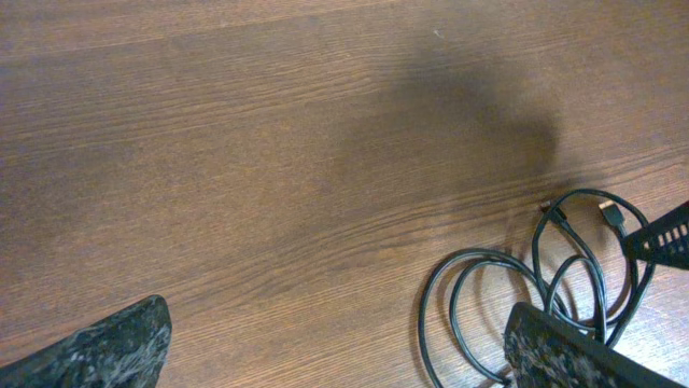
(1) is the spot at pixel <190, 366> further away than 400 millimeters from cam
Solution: No
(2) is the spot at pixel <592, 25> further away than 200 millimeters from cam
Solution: Yes
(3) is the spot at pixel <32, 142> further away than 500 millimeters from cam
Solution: No
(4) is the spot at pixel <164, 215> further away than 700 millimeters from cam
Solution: No
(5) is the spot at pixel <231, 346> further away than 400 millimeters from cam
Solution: No
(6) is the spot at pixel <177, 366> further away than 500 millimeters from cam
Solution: No
